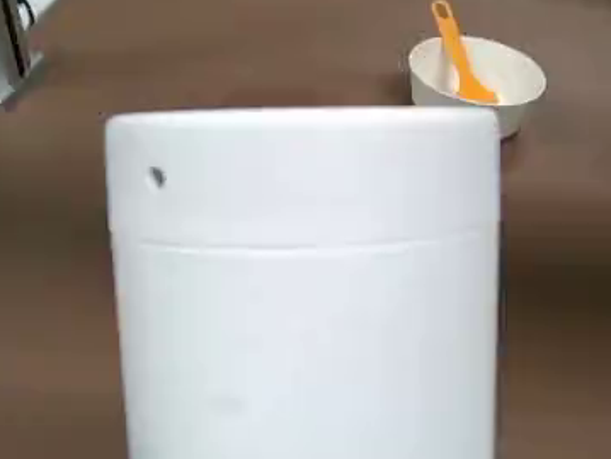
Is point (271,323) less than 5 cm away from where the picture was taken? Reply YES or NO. NO
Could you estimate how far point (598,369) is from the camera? Roughly 38.0 cm
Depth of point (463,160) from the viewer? Roughly 8.3 cm
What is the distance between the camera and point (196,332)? Roughly 8.4 cm
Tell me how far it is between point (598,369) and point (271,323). Roughly 35.7 cm
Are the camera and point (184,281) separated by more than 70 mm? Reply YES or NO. YES
